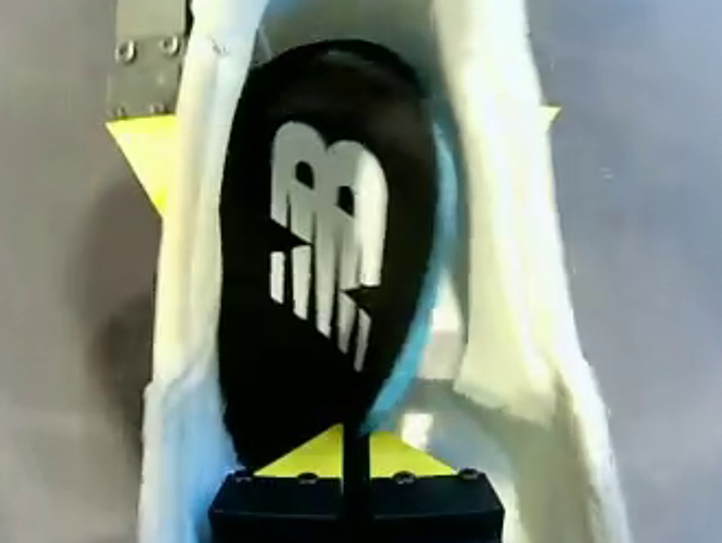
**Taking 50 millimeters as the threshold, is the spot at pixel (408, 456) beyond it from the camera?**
yes

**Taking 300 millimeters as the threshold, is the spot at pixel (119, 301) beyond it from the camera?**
no

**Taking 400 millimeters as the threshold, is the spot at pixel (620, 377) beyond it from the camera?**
no

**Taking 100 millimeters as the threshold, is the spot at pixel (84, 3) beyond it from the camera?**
yes

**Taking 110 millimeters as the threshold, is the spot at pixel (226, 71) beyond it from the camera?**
no

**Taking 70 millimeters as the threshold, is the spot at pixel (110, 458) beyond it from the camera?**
yes

